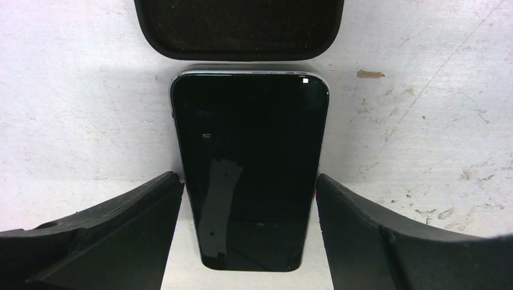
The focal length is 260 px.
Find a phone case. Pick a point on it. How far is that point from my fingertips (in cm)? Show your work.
Where the fingertips would meet: pixel (246, 177), depth ≈ 14.9 cm
Phone case: pixel (239, 27), depth ≈ 10.3 cm
Ahead = object depth − fingertip depth = 10.3 − 14.9 = -4.6 cm
Right of the fingertips ≈ -0.1 cm
Down from the fingertips ≈ -6.5 cm
Straight-line distance = √(ahead² + right² + down²) = √((-4.6)² + (-0.1)² + (-6.5)²) = 8.0 cm
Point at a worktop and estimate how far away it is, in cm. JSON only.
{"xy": [423, 121], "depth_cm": 12.9}
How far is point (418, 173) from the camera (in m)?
0.147
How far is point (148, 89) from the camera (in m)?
0.123
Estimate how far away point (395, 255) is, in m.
0.061
